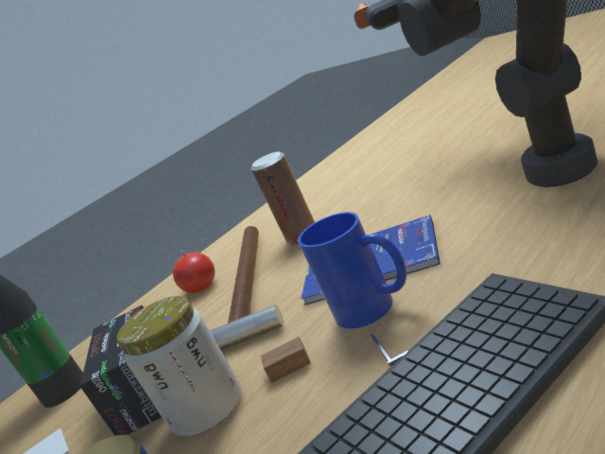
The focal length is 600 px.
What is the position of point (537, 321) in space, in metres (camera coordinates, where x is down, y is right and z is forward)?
(0.080, 0.200, 0.502)

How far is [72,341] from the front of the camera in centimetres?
265.6

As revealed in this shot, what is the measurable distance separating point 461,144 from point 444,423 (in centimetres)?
63.8

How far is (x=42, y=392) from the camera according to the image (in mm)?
761

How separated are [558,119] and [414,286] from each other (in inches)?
10.64

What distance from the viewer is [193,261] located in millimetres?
872

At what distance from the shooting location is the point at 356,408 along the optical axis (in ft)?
1.65

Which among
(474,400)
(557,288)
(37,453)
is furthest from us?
(37,453)

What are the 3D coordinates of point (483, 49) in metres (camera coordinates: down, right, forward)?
(-0.457, 0.467, 1.527)

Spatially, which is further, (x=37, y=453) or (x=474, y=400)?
(x=37, y=453)

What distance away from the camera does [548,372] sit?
0.45 m

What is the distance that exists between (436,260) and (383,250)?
3.34 inches

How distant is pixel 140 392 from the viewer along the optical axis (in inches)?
24.82

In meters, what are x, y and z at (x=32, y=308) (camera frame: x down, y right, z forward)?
(0.100, -0.329, 0.748)

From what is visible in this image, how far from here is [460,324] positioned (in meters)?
0.55

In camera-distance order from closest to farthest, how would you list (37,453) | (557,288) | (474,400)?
(474,400) → (557,288) → (37,453)

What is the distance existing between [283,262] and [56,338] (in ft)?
1.02

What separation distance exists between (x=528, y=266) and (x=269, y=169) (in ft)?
1.29

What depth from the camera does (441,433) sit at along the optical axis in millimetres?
438

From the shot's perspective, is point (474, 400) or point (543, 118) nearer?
point (474, 400)

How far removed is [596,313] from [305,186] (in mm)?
704

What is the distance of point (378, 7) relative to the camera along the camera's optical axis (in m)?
0.83
